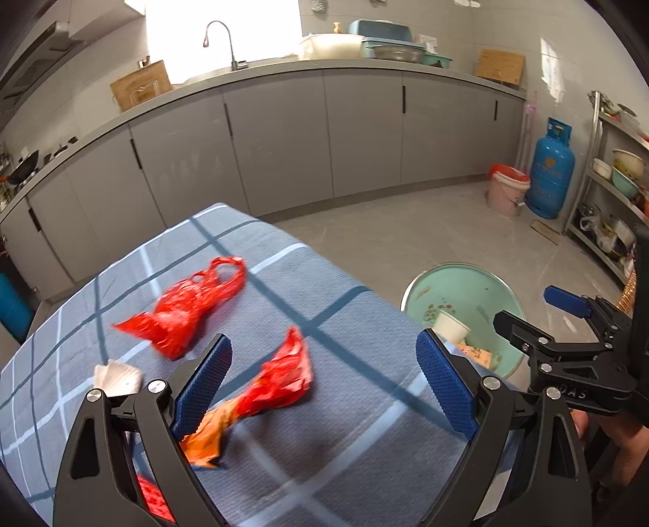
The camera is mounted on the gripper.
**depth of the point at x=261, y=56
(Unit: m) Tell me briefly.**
Estimated at 1.072 m.

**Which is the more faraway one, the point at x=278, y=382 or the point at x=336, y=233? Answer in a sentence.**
The point at x=336, y=233, it's more distant.

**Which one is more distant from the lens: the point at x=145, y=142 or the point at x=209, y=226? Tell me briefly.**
The point at x=145, y=142, I'd say.

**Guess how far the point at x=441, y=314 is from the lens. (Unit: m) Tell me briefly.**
Close to 0.413 m.

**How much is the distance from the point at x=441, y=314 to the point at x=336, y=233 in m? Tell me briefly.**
Roughly 0.801 m.

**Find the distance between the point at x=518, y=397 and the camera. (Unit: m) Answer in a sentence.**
That's 0.055 m.

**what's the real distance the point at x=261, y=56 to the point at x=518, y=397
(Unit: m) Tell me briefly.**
Approximately 1.699 m.

